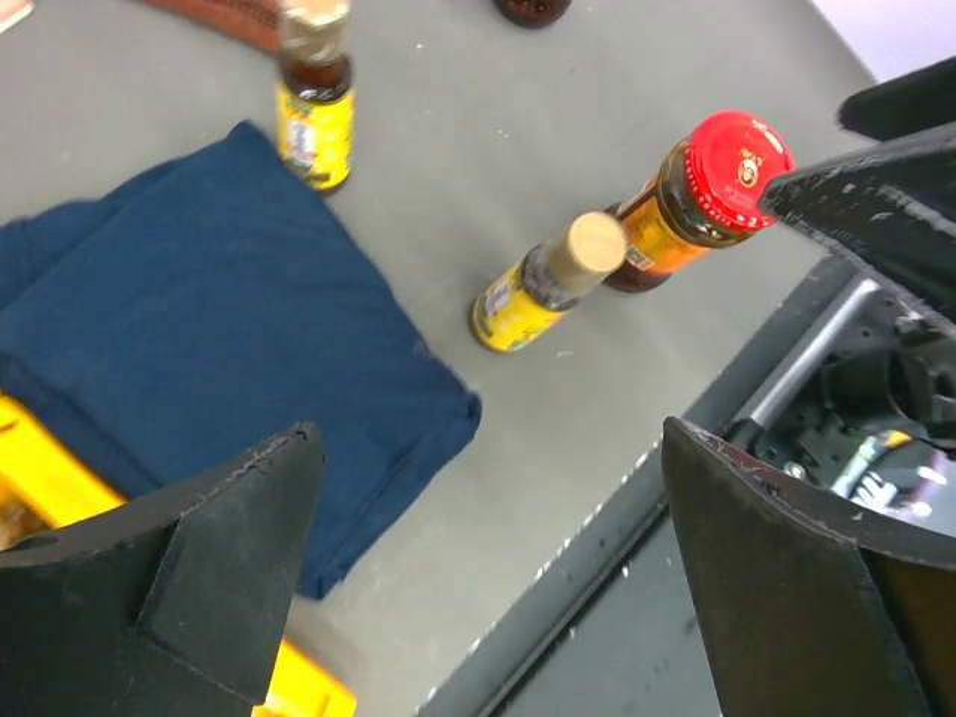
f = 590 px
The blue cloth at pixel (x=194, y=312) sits 23.2 cm from the gripper's fingertips.
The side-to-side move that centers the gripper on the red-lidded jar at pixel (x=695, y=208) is 10.7 cm right.
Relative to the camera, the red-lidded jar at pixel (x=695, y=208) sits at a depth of 30.5 cm.
